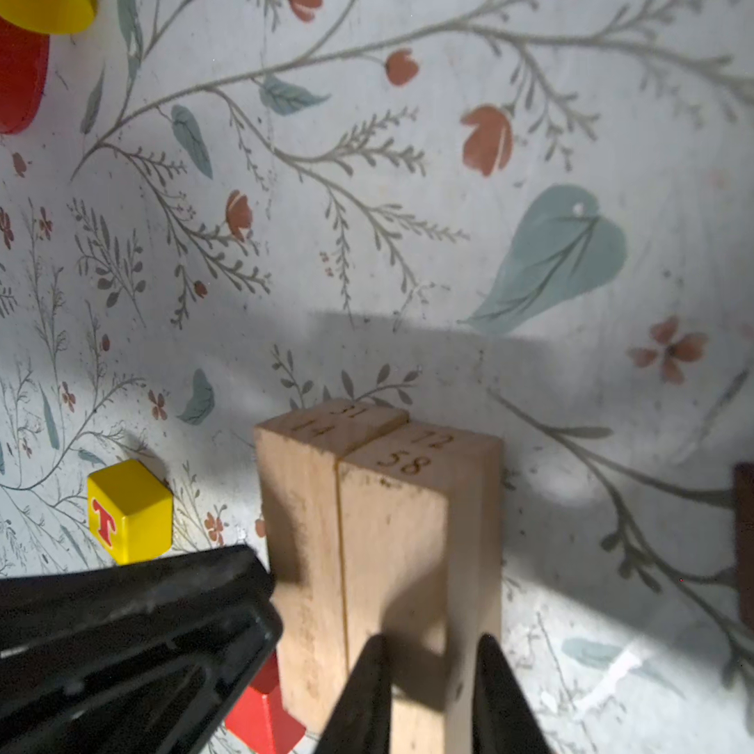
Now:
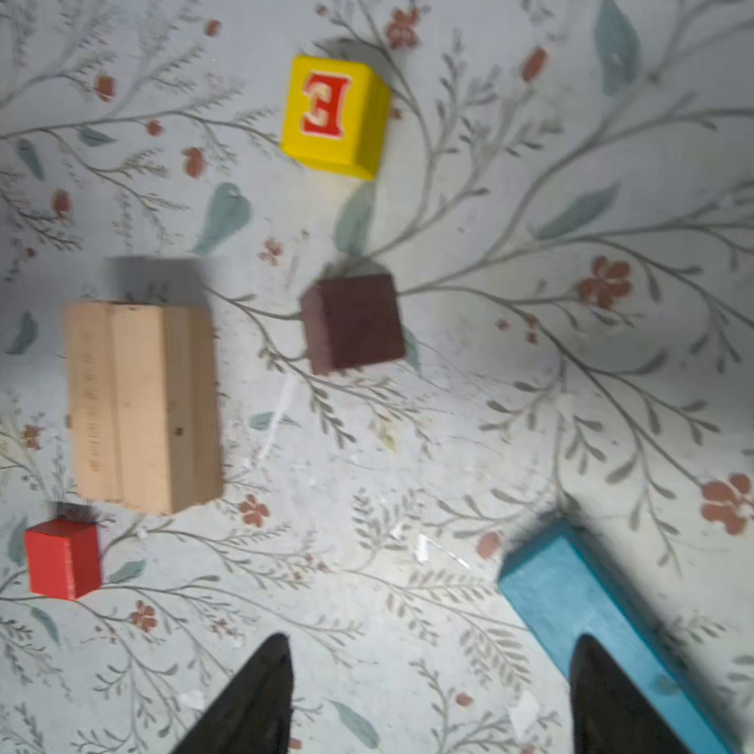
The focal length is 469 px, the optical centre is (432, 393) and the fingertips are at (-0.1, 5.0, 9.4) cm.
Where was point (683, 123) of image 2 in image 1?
out of view
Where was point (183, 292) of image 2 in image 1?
[446, 393]
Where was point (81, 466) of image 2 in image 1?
[291, 681]
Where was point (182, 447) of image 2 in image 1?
[459, 708]
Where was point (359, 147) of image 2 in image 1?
out of view
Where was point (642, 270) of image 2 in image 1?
out of view
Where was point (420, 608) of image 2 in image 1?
out of view
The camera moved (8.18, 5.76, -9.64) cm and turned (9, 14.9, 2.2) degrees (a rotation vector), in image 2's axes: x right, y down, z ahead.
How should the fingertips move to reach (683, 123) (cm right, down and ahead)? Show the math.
In image 1: out of view, so can't triangulate
Depth ~ 13.8 cm
Right of the camera ~ 7.4 cm
Down from the camera ~ -7.5 cm
Offset = (right, down, depth) - fingertips = (7.4, -7.5, 13.8) - (-0.1, 5.0, 9.4) = (7.5, -12.5, 4.4) cm
If I closed now, would that point be between the fingertips? no
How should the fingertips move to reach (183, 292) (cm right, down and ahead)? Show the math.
In image 1: (446, 393)
Lens distortion: small
Corrected for the turn = (446, 393) rotated by (-9, -14.9, -2.2) degrees = (323, 471)
Disparity in y = 471 - 292 = 179 px
Pixels from centre = 471 - 393 = 78 px
Depth = (focal length * move down - pixels from centre * move ahead) / disparity = (469 * 5.76 - 78 * (-9.64)) / 179 = (2701.44 - (-751.92)) / 179 = 3453.36 / 179 = 19.3 cm
Right of the camera ~ -10.2 cm
Down from the camera ~ -3.9 cm
Offset = (right, down, depth) - fingertips = (-10.2, -3.9, 19.3) - (-0.1, 5.0, 9.4) = (-10.1, -8.9, 9.9) cm
If I closed now, would that point be between the fingertips? no
